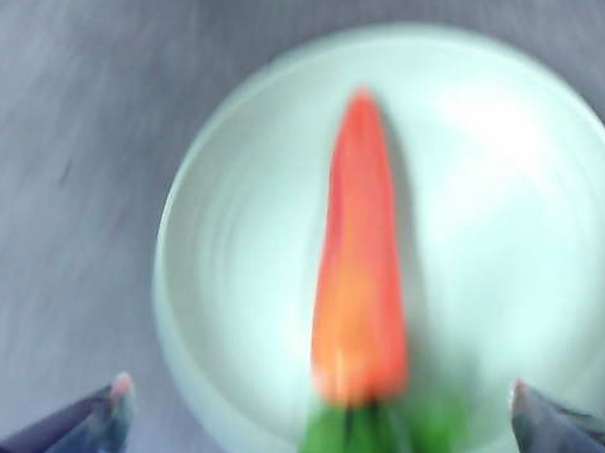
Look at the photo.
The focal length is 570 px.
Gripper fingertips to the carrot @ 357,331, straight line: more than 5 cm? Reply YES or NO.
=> YES
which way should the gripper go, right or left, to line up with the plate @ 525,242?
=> Right
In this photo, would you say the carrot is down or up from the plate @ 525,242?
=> Down
